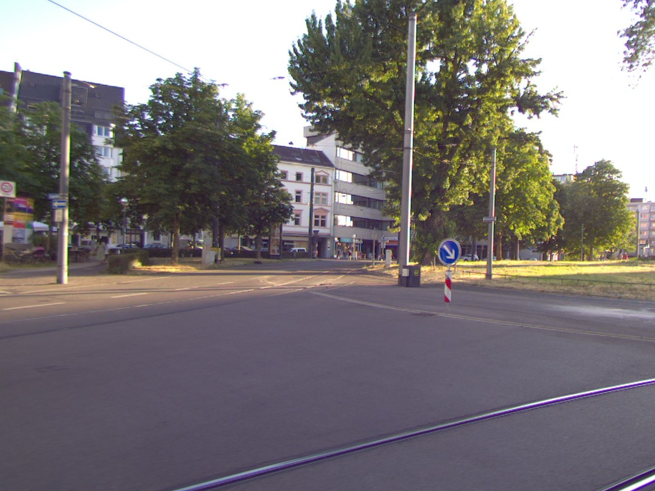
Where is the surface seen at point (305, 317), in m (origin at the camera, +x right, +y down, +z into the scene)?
(-0.45, 1.44, 10.02)

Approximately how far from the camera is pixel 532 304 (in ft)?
43.4

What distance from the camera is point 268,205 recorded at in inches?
1876

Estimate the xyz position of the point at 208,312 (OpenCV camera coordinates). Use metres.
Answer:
(-2.55, 1.40, 10.73)

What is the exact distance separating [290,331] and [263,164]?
107 feet

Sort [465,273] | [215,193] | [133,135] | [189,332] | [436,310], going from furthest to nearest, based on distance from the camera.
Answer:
[215,193] > [133,135] > [465,273] > [436,310] > [189,332]

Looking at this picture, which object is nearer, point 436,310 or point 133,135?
point 436,310

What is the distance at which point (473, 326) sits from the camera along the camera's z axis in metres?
9.24

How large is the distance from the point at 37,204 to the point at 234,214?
12.5 m

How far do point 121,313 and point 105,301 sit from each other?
7.89 feet

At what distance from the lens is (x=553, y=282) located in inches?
867

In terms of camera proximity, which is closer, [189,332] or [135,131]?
[189,332]

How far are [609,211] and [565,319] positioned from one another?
69976mm

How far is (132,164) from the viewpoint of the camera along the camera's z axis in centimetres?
3062

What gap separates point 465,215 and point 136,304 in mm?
39496

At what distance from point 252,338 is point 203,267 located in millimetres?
24098

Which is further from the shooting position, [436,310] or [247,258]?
[247,258]

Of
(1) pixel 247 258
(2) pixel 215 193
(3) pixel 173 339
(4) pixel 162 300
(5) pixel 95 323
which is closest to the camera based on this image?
(3) pixel 173 339

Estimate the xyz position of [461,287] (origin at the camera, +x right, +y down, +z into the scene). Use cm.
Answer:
(558, 168, 1955)

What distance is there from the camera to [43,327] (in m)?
8.63

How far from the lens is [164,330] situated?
8.18 meters

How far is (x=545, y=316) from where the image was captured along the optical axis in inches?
424

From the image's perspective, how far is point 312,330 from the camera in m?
8.45
